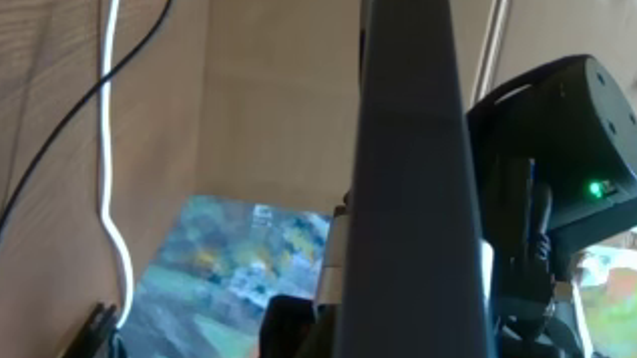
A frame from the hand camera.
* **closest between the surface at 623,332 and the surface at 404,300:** the surface at 404,300
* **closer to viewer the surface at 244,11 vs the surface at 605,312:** the surface at 244,11
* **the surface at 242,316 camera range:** 123.0 centimetres
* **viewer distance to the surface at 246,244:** 116.6 centimetres
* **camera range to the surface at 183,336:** 125.6 centimetres
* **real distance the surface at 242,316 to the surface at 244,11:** 55.6 centimetres
